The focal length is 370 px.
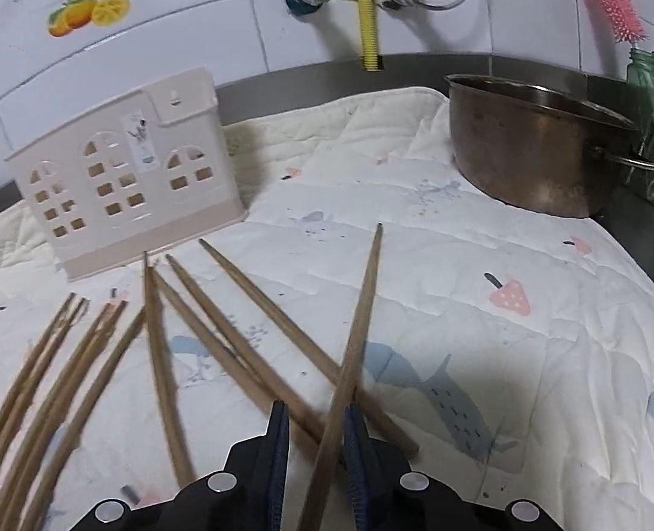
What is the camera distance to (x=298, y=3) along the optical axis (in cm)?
34.6

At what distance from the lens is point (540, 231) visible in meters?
0.25

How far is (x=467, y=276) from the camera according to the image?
0.21 m

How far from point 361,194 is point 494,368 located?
8.27 inches

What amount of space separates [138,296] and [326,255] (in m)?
0.14

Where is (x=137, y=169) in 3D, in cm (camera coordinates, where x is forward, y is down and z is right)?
(26.5, -8.3, -15.0)

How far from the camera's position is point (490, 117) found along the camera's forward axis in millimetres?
247

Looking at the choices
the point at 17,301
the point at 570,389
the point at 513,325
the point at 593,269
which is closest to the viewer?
the point at 570,389

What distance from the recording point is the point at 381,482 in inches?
2.74

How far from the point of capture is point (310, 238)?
0.906ft

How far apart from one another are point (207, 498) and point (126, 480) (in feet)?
0.36

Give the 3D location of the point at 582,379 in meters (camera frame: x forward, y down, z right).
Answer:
(0.140, 0.049, 0.124)

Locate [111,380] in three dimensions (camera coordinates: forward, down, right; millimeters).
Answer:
(185, 65, -128)

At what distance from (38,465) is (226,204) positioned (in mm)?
250

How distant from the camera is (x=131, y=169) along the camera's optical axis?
263mm

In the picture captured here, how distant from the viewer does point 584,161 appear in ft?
0.73

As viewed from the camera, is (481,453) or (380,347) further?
(380,347)

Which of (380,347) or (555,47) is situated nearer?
(380,347)

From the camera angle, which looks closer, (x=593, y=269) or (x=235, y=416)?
(x=235, y=416)

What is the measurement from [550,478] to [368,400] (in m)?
0.09

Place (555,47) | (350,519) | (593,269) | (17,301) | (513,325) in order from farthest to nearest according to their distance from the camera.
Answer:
(555,47) → (17,301) → (593,269) → (513,325) → (350,519)

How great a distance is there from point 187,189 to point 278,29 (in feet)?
0.77

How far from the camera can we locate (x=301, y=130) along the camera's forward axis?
0.40 m
